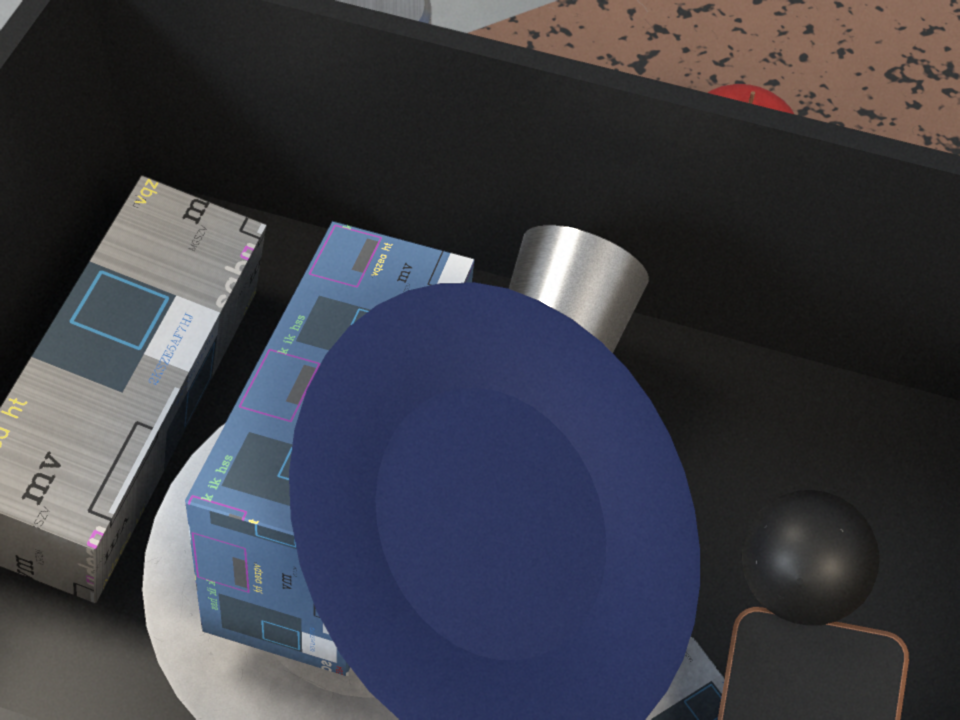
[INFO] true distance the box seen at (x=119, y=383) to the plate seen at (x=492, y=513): 232 millimetres
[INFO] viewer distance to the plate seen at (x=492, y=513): 586 millimetres
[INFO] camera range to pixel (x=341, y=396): 553 millimetres
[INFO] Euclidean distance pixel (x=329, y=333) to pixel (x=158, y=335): 162 millimetres
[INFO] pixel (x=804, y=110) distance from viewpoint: 950 millimetres
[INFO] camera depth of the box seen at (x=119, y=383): 722 millimetres
